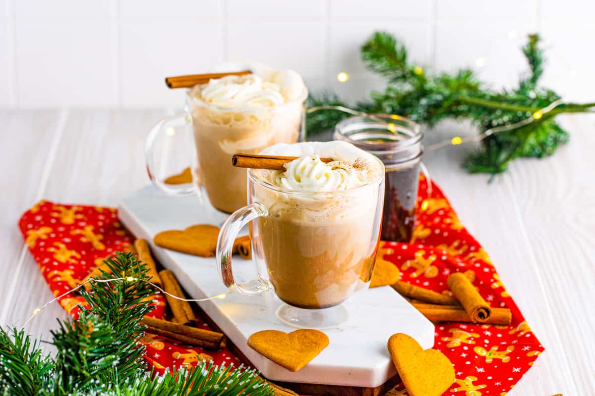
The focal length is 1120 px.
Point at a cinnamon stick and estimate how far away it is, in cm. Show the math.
Pixel: (265, 161)
Edge pixels: (231, 161), (332, 160)
Apparent size = √((332 − 231)² + (161 − 160)²) = 101 px
Actual size ≈ 6.6 cm
Depth = focal length × actual size ÷ apparent size = 1120 × 6.6 ÷ 101 = 73.2 cm
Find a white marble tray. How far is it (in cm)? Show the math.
Pixel: (252, 312)
Edge pixels: (121, 220), (395, 371)
Apparent size = √((395 − 121)² + (371 − 220)²) = 313 px
Actual size ≈ 21.8 cm
Depth = focal length × actual size ÷ apparent size = 1120 × 21.8 ÷ 313 = 78.0 cm
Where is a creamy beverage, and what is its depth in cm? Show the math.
Pixel: (319, 222)
Edge pixels: (312, 309), (326, 142)
Apparent size = √((326 − 312)² + (309 − 142)²) = 168 px
Actual size ≈ 11.0 cm
Depth = focal length × actual size ÷ apparent size = 1120 × 11.0 ÷ 168 = 73.3 cm
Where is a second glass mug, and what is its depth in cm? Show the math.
Pixel: (307, 247)
Edge pixels: (219, 268), (380, 231)
Apparent size = √((380 − 219)² + (268 − 231)²) = 165 px
Actual size ≈ 10.9 cm
Depth = focal length × actual size ÷ apparent size = 1120 × 10.9 ÷ 165 = 74.0 cm
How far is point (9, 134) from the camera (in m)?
1.157
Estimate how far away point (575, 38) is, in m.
1.213
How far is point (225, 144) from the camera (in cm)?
86.7
